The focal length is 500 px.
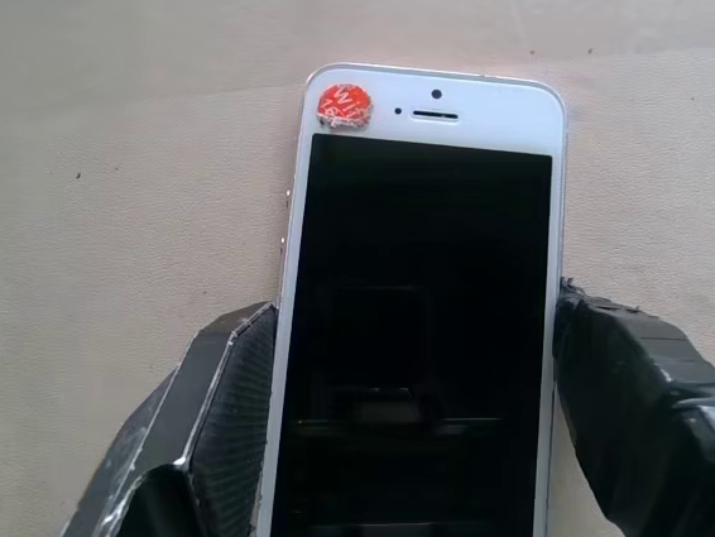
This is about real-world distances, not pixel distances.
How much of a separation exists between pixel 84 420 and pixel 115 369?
12 millimetres

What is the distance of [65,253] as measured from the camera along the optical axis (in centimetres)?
11.0

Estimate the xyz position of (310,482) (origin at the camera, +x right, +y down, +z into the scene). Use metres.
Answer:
(-0.009, 0.041, 0.094)

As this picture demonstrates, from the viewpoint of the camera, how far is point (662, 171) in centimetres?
11.4

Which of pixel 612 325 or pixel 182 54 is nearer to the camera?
pixel 612 325

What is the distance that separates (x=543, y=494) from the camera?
9.2 centimetres

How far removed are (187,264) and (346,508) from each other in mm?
61

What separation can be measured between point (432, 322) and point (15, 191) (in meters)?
0.098

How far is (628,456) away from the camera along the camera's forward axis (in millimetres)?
69

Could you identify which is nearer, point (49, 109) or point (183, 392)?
point (183, 392)

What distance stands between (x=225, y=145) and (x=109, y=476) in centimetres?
7.8

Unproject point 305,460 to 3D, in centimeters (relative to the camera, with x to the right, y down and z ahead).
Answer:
(-1.0, 3.7, 9.5)

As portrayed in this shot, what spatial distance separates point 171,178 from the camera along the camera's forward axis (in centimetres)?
11.3

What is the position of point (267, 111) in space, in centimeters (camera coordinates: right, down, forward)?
(-2.1, -3.6, 11.7)

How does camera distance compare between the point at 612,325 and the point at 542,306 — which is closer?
the point at 612,325

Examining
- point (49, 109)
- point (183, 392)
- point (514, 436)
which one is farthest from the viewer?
point (49, 109)

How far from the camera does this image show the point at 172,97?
0.117m

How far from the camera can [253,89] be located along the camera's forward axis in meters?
0.117

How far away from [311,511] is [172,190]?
74mm

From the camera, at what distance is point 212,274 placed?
0.361ft

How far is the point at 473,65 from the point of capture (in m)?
0.118

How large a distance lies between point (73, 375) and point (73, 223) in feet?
0.111

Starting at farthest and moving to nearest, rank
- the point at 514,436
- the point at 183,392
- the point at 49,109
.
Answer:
the point at 49,109 > the point at 514,436 > the point at 183,392
